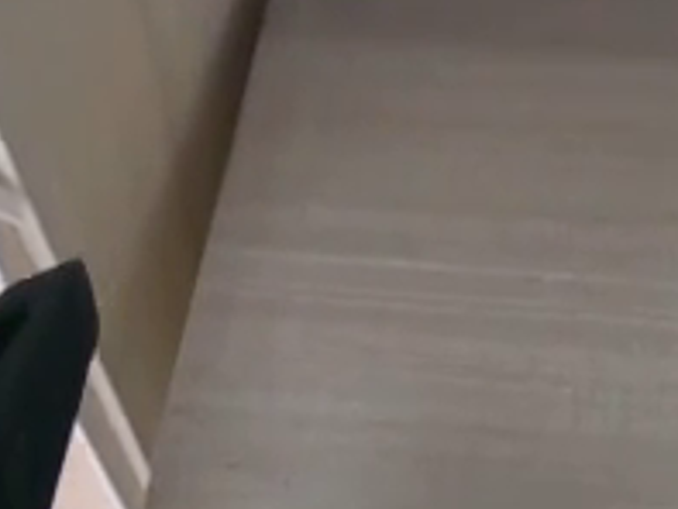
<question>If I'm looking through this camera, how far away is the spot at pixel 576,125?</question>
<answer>approx. 512 millimeters</answer>
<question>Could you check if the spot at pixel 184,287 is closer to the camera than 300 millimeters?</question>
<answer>no</answer>
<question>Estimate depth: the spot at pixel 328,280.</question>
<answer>approx. 465 millimeters</answer>
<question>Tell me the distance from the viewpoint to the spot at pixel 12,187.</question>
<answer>approx. 382 millimeters</answer>
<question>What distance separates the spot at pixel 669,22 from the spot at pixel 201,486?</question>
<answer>approx. 322 millimeters</answer>
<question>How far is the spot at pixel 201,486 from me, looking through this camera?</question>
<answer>approx. 411 millimeters</answer>
